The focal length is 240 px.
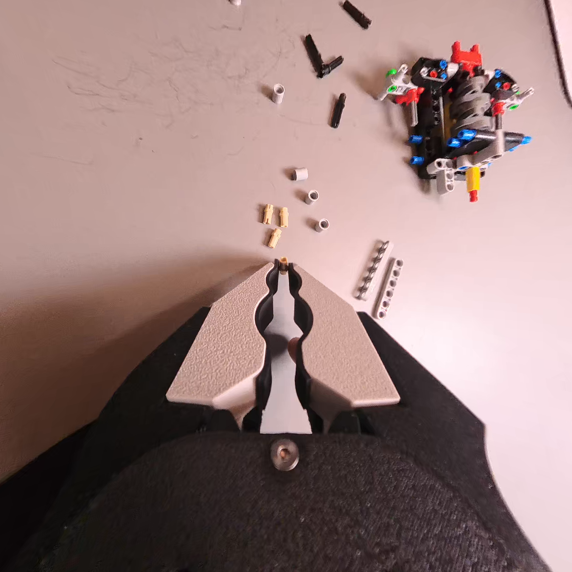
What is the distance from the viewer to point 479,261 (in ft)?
0.638

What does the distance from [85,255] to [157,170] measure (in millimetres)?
64

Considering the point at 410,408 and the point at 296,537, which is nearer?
the point at 296,537

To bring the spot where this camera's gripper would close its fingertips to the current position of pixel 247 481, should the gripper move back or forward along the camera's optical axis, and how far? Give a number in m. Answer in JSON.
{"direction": "back", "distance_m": 0.107}

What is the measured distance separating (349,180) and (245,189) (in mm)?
75

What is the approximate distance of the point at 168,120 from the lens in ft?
0.484

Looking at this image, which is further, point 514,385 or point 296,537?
point 514,385

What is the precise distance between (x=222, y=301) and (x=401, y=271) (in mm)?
134

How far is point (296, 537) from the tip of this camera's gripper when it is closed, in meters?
0.126

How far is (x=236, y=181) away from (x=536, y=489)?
13.10 inches

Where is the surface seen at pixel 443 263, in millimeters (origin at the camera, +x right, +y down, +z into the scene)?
(122, -17, 187)

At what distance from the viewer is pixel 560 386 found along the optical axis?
0.676 feet

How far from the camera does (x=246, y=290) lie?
0.106 metres

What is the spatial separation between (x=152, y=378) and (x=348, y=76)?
22.7 cm

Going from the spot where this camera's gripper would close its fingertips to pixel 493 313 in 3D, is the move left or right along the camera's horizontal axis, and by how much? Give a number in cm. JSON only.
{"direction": "right", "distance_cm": 16.9}

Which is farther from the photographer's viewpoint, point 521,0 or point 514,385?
point 521,0

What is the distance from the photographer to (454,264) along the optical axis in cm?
18.9

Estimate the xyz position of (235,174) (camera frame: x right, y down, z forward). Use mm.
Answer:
(-33, -72, 155)

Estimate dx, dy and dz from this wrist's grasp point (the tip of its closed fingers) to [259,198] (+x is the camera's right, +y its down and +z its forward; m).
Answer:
(-0.018, -0.043, 0.005)

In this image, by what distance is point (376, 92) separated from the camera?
18.2cm

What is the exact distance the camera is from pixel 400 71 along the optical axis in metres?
0.157

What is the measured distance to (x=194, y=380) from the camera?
68 mm

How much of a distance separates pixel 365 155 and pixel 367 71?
0.065 metres

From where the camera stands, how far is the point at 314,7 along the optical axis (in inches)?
6.83

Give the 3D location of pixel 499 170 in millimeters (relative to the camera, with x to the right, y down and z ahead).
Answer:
(181, -98, 204)

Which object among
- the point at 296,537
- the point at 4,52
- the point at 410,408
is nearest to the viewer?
the point at 296,537

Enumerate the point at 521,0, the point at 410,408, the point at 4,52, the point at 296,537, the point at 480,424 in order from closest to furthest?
the point at 296,537 < the point at 410,408 < the point at 4,52 < the point at 480,424 < the point at 521,0
